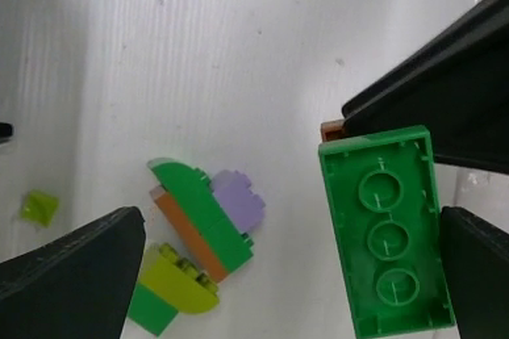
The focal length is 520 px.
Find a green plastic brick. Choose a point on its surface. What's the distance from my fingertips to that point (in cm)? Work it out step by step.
Where the fingertips would meet: pixel (287, 218), depth ≈ 14.9 cm
Green plastic brick: pixel (378, 175), depth ≈ 14.8 cm
Ahead = object depth − fingertip depth = 14.8 − 14.9 = -0.1 cm
Right of the fingertips ≈ 2.6 cm
Down from the fingertips ≈ -1.2 cm
Straight-line distance = √(ahead² + right² + down²) = √((-0.1)² + 2.6² + (-1.2)²) = 2.9 cm
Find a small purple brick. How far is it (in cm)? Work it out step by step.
Position in the image: (243, 206)
Edges: (224, 209), (251, 190)
Size in the image = √((251 − 224)² + (209 − 190)²) = 33 px
Actual size ≈ 1.9 cm
Depth = focal length × actual size ÷ size in the image = 520 × 1.9 ÷ 33 = 29.9 cm
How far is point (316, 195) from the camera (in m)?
0.36
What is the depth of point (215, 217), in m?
0.30
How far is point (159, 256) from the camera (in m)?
0.29
